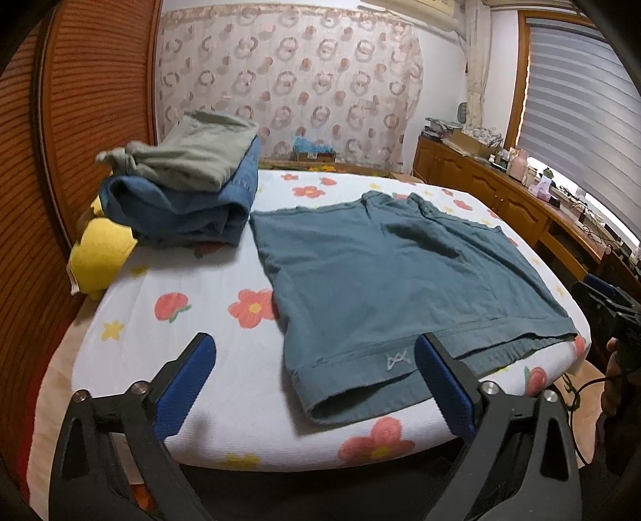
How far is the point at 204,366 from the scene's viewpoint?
0.094m

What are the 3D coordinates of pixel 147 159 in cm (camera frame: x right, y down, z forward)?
(-16.5, -10.9, 18.8)

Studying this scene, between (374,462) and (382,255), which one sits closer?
(374,462)

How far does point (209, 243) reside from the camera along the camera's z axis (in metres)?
0.264

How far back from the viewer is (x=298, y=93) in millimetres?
1683

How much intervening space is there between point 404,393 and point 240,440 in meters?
0.113

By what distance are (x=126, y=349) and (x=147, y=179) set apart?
15.8 cm

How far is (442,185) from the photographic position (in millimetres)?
1846

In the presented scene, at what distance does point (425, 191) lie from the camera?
481 mm

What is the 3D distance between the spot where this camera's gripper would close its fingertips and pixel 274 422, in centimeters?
6.4

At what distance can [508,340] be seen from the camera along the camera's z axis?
184mm

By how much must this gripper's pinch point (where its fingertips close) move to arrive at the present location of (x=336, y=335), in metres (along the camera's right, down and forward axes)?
(0.017, 0.015, 0.050)

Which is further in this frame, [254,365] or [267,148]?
[267,148]

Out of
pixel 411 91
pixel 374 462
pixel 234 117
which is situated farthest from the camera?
pixel 411 91

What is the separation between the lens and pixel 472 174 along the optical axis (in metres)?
1.486

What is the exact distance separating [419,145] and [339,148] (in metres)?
0.815

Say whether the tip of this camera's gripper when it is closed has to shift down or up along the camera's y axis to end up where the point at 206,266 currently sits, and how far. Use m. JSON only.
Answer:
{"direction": "up", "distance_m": 0.037}

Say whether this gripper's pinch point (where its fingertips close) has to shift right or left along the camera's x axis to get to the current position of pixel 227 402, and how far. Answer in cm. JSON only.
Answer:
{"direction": "left", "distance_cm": 5.5}

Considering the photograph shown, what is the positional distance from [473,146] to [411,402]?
6.940ft

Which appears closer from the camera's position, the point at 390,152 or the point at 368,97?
the point at 368,97

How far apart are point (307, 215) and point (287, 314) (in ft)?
0.545

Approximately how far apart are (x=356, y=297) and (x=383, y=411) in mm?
102

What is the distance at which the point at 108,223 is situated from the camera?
14.41 inches

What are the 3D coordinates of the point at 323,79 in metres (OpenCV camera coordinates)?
(0.079, -1.574, 1.619)

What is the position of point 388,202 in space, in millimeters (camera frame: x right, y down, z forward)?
(121, -107, 377)

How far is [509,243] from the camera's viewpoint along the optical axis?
346 mm

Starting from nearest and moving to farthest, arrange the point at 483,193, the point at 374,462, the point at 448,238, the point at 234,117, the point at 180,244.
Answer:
1. the point at 374,462
2. the point at 180,244
3. the point at 448,238
4. the point at 234,117
5. the point at 483,193
